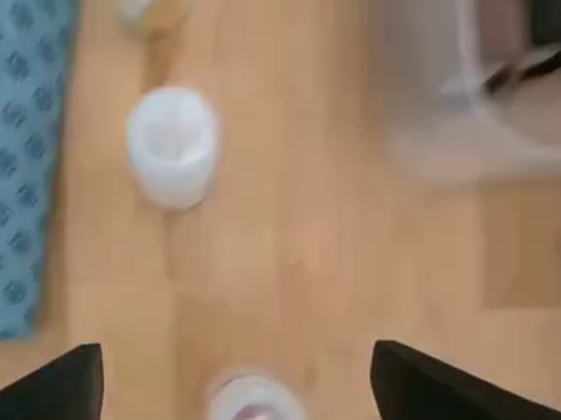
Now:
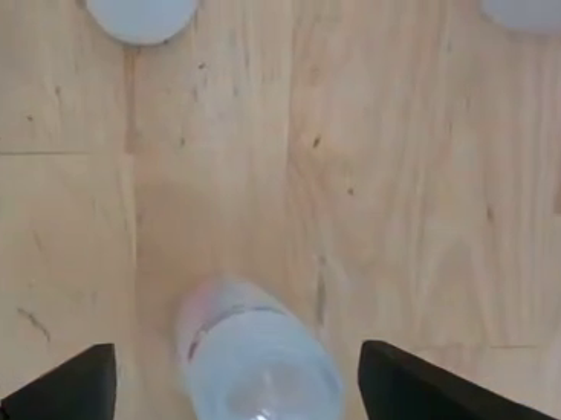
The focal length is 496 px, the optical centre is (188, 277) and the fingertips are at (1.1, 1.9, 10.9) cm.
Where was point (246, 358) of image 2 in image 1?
[247, 405]
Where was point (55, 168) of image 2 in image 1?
[119, 290]
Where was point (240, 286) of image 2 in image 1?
[251, 367]
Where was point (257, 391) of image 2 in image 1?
out of view
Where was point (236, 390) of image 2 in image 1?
out of view
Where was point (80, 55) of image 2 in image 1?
[135, 219]
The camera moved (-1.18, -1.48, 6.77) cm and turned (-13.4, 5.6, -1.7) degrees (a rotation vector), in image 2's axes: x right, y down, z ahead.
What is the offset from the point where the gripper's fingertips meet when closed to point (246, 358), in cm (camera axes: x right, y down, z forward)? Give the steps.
Same point in image 1: (247, 405)
Lens distortion: small
Corrected for the turn = (247, 405) rotated by (13.4, -5.6, 1.7) degrees = (195, 287)
Parallax in y = 287 − 358 = -71 px
Pixels from centre = 287 − 277 = 10 px
Depth = (focal length × move down − pixels from centre × move ahead) / parallax = (496 × (-1.48) − 10 × 6.77) / (-71) = (-734.08 − 67.7) / (-71) = -801.78 / (-71) = 11.3 cm
Right of the camera = (x − centre x) × depth / focal length = (246 − 188) × 11.3 / 496 = 1.3 cm
Down from the camera = (y − centre y) × depth / focal length = (358 − 277) × 11.3 / 496 = 1.8 cm
From the fingertips = (right, down, depth) − fingertips = (1.3, 1.8, 11.3) − (1.1, 1.9, 10.9) = (0.2, -0.1, 0.4) cm
Is that point where the fingertips would close? yes
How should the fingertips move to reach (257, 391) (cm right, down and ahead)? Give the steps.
Same point in image 1: out of view, so can't triangulate
Depth ≈ 10.7 cm
Right of the camera = (x − centre x) × depth / focal length = (257 − 188) × 10.7 / 496 = 1.5 cm
Down from the camera = (y − centre y) × depth / focal length = (391 − 277) × 10.7 / 496 = 2.5 cm
From the fingertips = (right, down, depth) − fingertips = (1.5, 2.5, 10.7) − (1.1, 1.9, 10.9) = (0.4, 0.6, -0.2) cm
Is that point where the fingertips would close? yes
